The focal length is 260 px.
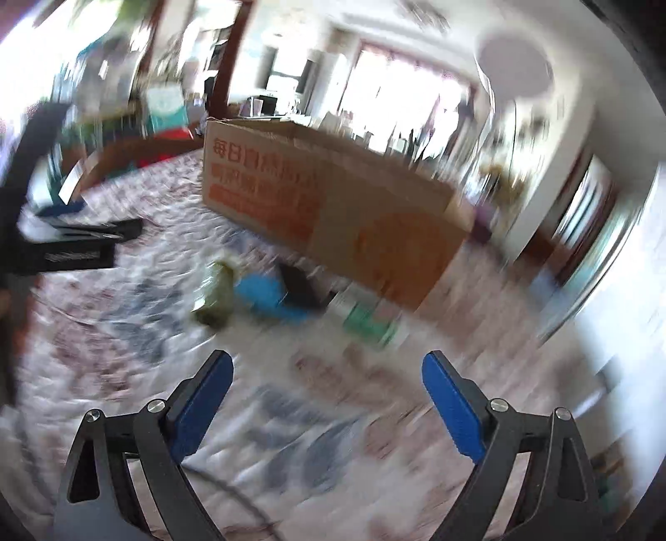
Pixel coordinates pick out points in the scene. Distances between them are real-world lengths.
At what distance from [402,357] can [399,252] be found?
10.4cm

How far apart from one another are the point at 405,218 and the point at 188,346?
0.721ft

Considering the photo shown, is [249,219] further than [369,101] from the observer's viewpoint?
No

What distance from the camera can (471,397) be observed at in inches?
2.79

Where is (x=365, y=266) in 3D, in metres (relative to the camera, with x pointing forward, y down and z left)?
(0.272, -0.016, -0.043)

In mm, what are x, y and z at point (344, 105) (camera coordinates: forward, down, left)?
(3960, -3320, -364)

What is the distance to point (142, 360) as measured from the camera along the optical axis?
156mm

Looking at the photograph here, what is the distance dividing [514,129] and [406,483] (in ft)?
13.17

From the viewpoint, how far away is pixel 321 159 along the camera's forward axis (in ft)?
0.73

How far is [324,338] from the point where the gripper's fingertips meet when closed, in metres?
0.10

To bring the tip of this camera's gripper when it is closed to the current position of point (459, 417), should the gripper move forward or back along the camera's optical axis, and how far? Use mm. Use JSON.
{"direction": "back", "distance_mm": 60}

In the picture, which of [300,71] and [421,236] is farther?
[300,71]

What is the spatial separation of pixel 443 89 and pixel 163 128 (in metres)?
4.41

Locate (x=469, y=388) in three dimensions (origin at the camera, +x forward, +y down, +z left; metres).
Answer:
(0.076, 0.039, -0.052)

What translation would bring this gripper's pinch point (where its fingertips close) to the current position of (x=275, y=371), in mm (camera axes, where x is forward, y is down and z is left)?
(62, 35, 40)

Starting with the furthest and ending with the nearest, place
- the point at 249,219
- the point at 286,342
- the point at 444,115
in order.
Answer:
the point at 444,115, the point at 249,219, the point at 286,342

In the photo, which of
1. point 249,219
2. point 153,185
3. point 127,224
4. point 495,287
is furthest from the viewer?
point 495,287

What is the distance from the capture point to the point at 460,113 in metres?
3.29

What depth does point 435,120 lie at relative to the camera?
11.777ft

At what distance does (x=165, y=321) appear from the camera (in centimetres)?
18.8

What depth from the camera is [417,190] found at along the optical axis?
1.302ft

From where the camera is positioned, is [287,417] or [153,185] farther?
[153,185]

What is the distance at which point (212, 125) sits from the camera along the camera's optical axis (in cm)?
24.8

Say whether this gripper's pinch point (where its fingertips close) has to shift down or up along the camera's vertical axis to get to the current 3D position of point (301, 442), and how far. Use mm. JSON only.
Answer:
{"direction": "down", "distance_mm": 77}

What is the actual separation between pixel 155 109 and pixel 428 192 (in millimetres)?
1742

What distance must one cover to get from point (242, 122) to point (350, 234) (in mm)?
238

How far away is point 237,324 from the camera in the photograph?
0.21 m
